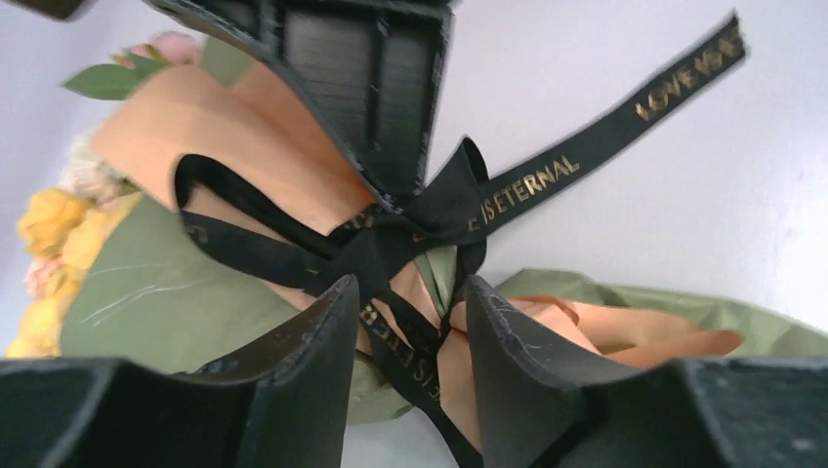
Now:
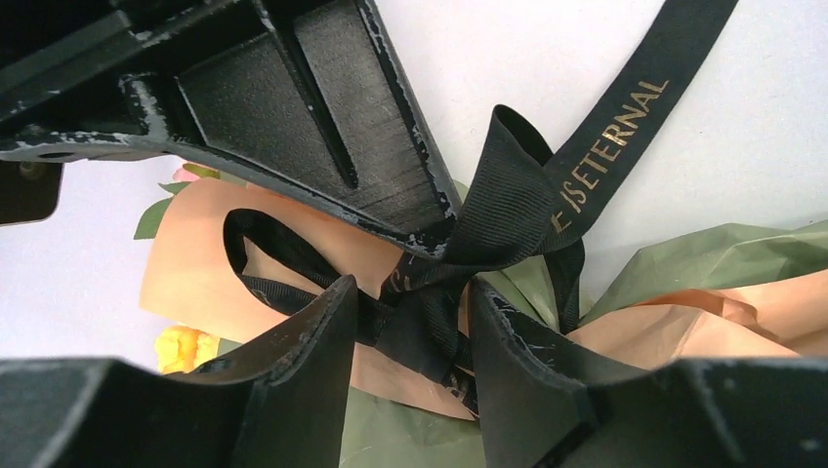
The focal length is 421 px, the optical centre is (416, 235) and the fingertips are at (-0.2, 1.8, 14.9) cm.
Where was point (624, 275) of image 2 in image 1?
[510, 280]
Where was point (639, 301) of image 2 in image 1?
[514, 296]
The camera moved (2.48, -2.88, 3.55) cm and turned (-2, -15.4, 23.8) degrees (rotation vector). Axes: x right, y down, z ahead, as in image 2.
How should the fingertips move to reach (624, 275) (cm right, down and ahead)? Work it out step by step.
Match in image 1: (510, 280)
Lens distortion: small
Corrected for the turn = (510, 280) rotated by (2, 15.4, -23.8) degrees = (645, 198)
Disparity in y = 198 - 275 = -77 px
Pixels from centre = 198 - 235 = -37 px
Depth = (focal length · move down - pixels from centre · move ahead) / disparity = (421 · (-2.88) - (-37) · 3.55) / (-77) = (-1212.48 - (-131.35)) / (-77) = -1081.13 / (-77) = 14.0 cm
Right of the camera = (x - centre x) · depth / focal length = (624 - 416) · 14.0 / 421 = 6.9 cm
Down from the camera = (y - centre y) · depth / focal length = (275 - 235) · 14.0 / 421 = 1.3 cm
Offset = (right, down, depth) - fingertips = (6.9, 1.3, 14.0) - (-0.2, 1.8, 14.9) = (7.1, -0.5, -0.9) cm
Is that point where the fingertips would close? no
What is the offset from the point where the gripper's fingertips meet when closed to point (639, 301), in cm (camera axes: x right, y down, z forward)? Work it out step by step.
Match in image 1: (514, 296)
Lens distortion: small
Corrected for the turn = (514, 296) rotated by (2, 15.4, -23.8) degrees = (657, 213)
Disparity in y = 213 - 301 = -88 px
Pixels from centre = 213 - 235 = -22 px
Depth = (focal length · move down - pixels from centre · move ahead) / disparity = (421 · (-2.88) - (-22) · 3.55) / (-88) = (-1212.48 - (-78.1)) / (-88) = -1134.38 / (-88) = 12.9 cm
Right of the camera = (x - centre x) · depth / focal length = (639 - 416) · 12.9 / 421 = 6.8 cm
Down from the camera = (y - centre y) · depth / focal length = (301 - 235) · 12.9 / 421 = 2.0 cm
Offset = (right, down, depth) - fingertips = (6.8, 2.0, 12.9) - (-0.2, 1.8, 14.9) = (7.0, 0.2, -2.0) cm
Is that point where the fingertips would close? no
